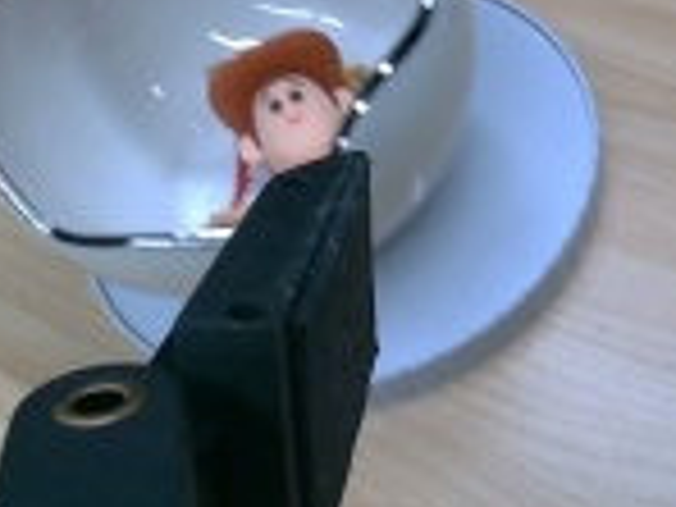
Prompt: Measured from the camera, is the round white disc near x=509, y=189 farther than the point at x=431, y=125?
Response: yes

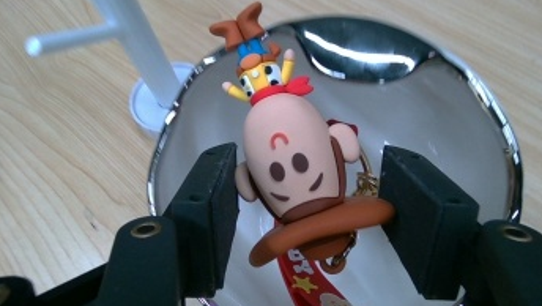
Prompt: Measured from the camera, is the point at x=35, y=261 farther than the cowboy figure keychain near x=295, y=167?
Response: yes

